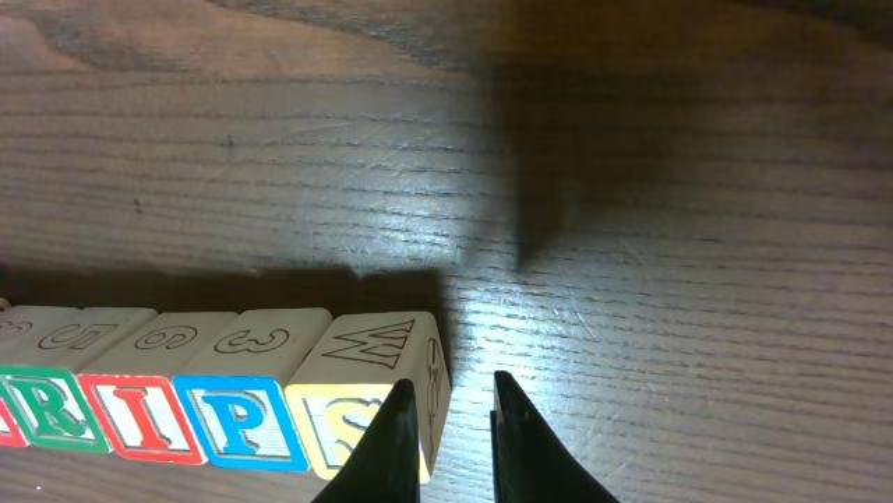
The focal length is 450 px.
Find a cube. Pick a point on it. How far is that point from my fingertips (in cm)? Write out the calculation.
Where the fingertips would meet: pixel (441, 416), depth ~ 9.5 cm
Cube: pixel (228, 383), depth ~ 10.5 cm
Ahead = object depth - fingertip depth = 10.5 - 9.5 = 1.0 cm
Right of the fingertips ~ -5.0 cm
Down from the fingertips ~ -0.4 cm
Distance = sqrt(ahead**2 + right**2 + down**2) = sqrt(1.0**2 + (-5.0)**2 + (-0.4)**2) = 5.1 cm
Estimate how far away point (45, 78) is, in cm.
11.8
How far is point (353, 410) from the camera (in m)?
0.101
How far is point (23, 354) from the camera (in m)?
0.123
